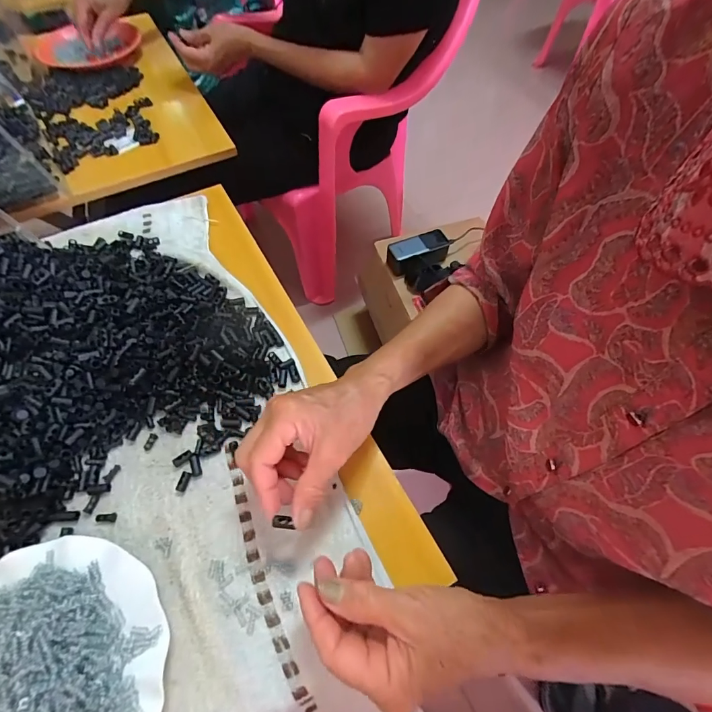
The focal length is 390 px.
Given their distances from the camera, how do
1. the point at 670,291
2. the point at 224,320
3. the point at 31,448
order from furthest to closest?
the point at 224,320, the point at 31,448, the point at 670,291

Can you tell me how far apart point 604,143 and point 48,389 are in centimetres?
49.3

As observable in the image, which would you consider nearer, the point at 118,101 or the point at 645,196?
the point at 645,196

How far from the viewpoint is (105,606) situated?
31.4cm

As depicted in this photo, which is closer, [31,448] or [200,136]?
[31,448]

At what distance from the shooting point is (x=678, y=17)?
19.5cm

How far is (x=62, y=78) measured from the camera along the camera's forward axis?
720 mm

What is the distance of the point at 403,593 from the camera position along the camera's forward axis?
0.828 feet

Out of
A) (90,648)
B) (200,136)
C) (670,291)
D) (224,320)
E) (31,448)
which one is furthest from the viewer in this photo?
(200,136)

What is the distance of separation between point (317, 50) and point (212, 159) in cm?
27.5

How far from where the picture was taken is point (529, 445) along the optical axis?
34.3cm

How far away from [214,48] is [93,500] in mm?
720

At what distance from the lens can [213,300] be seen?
464 mm

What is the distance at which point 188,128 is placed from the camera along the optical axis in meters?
0.661

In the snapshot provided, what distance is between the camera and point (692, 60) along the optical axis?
0.642ft

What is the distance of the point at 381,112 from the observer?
728 millimetres

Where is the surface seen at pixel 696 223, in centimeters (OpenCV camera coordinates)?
(15.3, -5.9, 17.6)

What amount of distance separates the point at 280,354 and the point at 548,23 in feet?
8.339

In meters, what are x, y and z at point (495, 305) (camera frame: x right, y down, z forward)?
(0.144, -0.052, 0.403)

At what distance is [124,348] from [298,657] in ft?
1.048

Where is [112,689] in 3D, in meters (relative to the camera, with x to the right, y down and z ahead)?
(-0.178, 0.244, 0.286)

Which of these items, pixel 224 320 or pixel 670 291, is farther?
pixel 224 320

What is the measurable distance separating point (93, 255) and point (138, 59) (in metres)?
0.565
